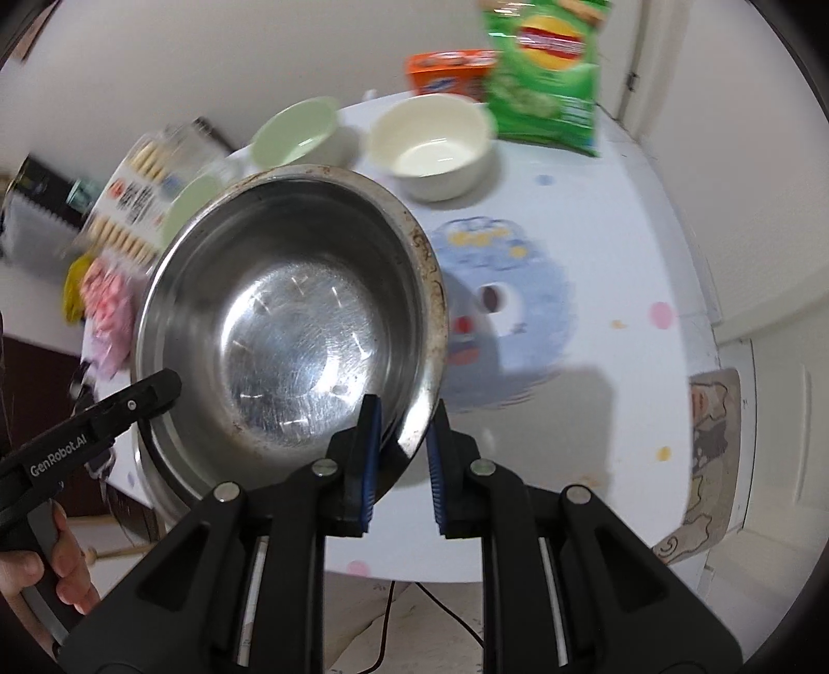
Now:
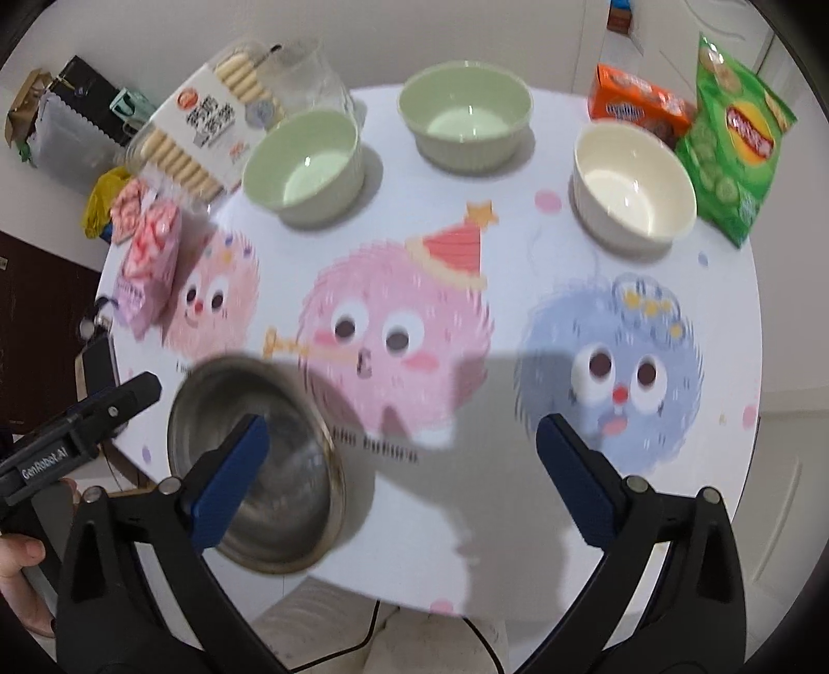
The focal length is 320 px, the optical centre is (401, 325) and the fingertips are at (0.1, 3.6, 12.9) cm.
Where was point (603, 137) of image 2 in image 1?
[396, 118]
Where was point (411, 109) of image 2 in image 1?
[262, 158]
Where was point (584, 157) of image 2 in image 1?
[384, 144]
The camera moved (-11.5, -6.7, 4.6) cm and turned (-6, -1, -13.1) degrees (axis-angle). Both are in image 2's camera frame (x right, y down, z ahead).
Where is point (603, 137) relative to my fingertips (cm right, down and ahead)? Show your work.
Match in image 1: (396, 118)
Lens distortion: too large to triangulate
Depth by eye ~ 19.2 cm
Right of the camera ~ 16.9 cm
Down from the camera ~ -15.8 cm
From the fingertips = (right, down, depth) - fingertips = (16.9, -15.8, 19.2) - (0.1, 3.6, 12.9) = (16.8, -19.4, 6.3) cm
If I closed now, would that point be between the fingertips? no
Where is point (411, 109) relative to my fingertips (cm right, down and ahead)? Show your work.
Match in image 1: (262, 158)
Lens distortion: too large to triangulate
Depth by eye ~ 24.2 cm
Right of the camera ~ 1.0 cm
Down from the camera ~ -19.7 cm
From the fingertips = (right, down, depth) - fingertips = (1.0, -19.7, 24.2) - (0.1, 3.6, 12.9) = (0.9, -23.3, 11.3) cm
If I closed now, would that point be between the fingertips? no
